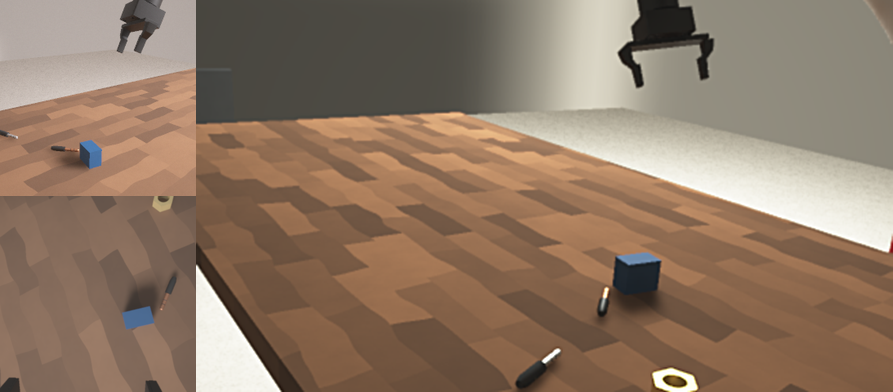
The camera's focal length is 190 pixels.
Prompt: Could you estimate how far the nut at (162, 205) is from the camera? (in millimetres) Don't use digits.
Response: Three hundred thirty-seven millimetres.

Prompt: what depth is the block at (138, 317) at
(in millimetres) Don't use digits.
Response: Two hundred ninety-two millimetres.

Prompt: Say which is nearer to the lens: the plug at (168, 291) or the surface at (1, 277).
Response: The plug at (168, 291).

